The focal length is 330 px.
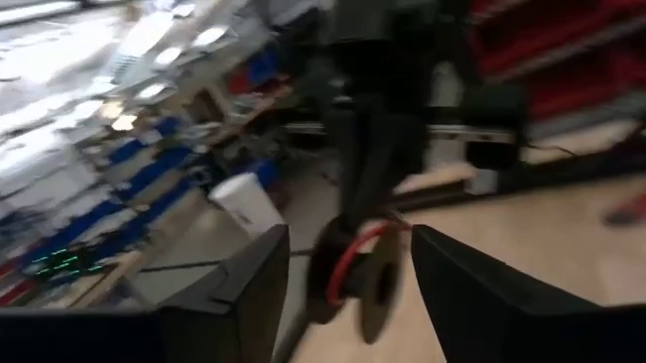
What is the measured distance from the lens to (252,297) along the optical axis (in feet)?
0.218

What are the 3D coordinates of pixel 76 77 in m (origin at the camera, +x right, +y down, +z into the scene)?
(-3.157, -1.363, 4.102)

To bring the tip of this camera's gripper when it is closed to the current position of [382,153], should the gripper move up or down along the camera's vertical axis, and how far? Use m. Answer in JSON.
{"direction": "up", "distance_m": 0.038}

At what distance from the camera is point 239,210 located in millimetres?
2886

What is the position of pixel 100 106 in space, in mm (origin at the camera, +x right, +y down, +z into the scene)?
(-2943, -1023, 4240)

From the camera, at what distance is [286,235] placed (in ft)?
0.317

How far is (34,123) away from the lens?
3.909 metres

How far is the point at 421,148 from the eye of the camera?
208 millimetres

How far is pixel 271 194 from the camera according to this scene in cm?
344.4

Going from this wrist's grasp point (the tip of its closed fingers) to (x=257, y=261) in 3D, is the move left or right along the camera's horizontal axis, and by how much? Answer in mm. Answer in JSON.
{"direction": "left", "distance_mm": 26}

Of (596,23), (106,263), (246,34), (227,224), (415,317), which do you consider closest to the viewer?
(415,317)

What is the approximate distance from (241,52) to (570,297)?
18.191 feet

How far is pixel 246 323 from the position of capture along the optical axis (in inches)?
2.48

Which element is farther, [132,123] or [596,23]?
[132,123]

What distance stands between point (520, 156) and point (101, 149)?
5031 mm

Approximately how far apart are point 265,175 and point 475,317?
3.287m

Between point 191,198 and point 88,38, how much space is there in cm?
235.1

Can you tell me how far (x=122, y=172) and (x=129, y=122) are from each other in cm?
69.6

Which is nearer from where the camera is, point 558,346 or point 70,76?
point 558,346

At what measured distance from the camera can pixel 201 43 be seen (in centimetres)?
479.9

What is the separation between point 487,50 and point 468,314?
6.598 feet

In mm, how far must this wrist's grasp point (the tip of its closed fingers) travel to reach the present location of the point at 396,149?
109

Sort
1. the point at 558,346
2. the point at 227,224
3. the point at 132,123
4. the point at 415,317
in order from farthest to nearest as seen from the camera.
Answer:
the point at 132,123, the point at 227,224, the point at 415,317, the point at 558,346

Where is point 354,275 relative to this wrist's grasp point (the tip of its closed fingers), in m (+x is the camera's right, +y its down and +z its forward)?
(0.006, 0.031, 0.069)

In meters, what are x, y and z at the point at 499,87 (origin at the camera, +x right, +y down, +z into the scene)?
(0.099, -0.055, 0.185)

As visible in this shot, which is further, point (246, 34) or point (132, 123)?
point (246, 34)

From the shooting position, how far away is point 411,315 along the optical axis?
0.544m
